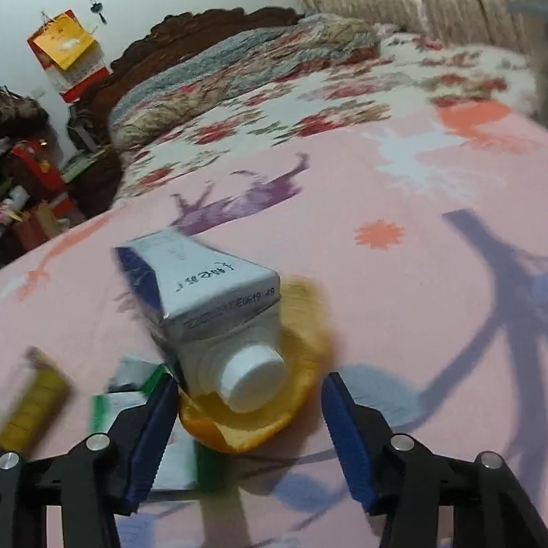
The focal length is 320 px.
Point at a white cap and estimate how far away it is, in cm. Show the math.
Pixel: (254, 371)
Opposite edges: (220, 396), (280, 355)
Apparent size = √((280 − 220)² + (396 − 355)²) = 73 px
Physical size ≈ 2.5 cm
Distance from the camera = focal length × physical size / apparent size = 320 × 2.5 / 73 = 11.0 cm
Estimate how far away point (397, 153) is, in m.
0.265
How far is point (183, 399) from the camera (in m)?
0.119
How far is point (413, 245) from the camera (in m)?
0.177
